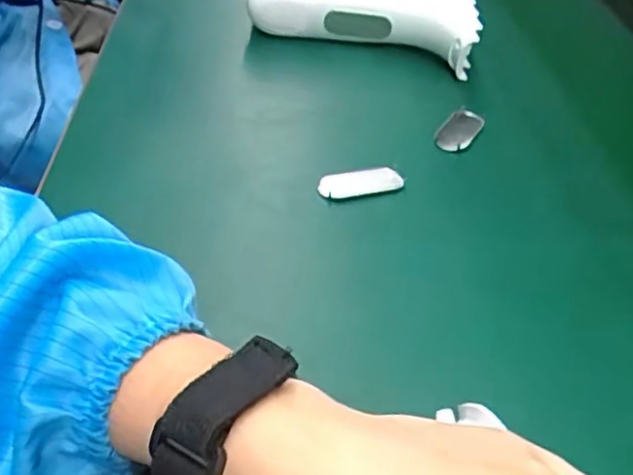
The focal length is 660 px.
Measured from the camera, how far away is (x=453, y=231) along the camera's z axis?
44.0 cm

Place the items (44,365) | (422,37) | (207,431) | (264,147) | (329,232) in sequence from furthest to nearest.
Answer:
(422,37) > (264,147) > (329,232) > (44,365) > (207,431)

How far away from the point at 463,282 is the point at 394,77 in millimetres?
211

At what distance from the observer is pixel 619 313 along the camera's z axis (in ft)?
1.357

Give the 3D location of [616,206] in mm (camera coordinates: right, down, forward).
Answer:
(199, -21, 437)

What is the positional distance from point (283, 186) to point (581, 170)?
0.704 feet

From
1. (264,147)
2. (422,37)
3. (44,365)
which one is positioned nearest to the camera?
(44,365)

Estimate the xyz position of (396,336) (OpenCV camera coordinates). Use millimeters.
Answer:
(54, 66, 444)

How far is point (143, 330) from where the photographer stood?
0.242 meters

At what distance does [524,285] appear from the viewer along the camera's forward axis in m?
0.431

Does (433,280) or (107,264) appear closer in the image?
(107,264)

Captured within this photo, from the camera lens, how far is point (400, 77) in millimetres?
559

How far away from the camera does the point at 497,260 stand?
1.425 ft

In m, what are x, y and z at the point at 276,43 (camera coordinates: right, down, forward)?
(-0.037, -0.180, 0.599)

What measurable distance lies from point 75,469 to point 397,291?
9.42 inches

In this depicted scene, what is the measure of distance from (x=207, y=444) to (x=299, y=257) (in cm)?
22.7

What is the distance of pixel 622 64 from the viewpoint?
543 millimetres

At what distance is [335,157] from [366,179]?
3.5 centimetres

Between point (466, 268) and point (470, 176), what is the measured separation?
0.236 ft

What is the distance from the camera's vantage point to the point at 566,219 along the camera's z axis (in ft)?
1.445

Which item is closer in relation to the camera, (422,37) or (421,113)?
(421,113)

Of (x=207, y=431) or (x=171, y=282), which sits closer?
(x=207, y=431)

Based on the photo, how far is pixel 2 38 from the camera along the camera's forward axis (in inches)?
33.89
